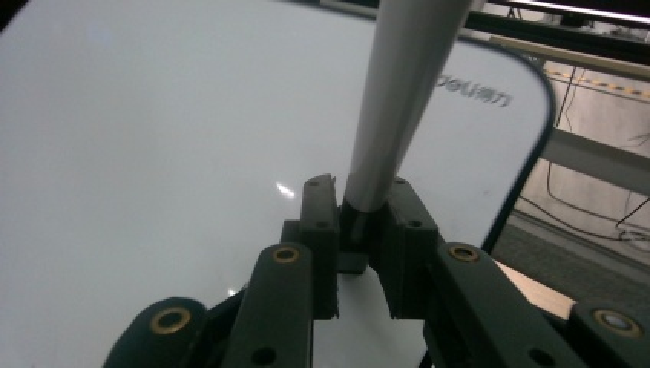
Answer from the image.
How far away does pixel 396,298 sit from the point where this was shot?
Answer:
It's roughly 77mm from the lens.
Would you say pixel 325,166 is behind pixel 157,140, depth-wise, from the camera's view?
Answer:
no
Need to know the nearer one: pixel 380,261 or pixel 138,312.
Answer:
I'd say pixel 380,261.
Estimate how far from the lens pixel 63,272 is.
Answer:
162mm.
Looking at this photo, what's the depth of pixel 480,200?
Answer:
Roughly 113mm from the viewpoint.
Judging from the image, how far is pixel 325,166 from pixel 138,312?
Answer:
Around 101mm, point to point.
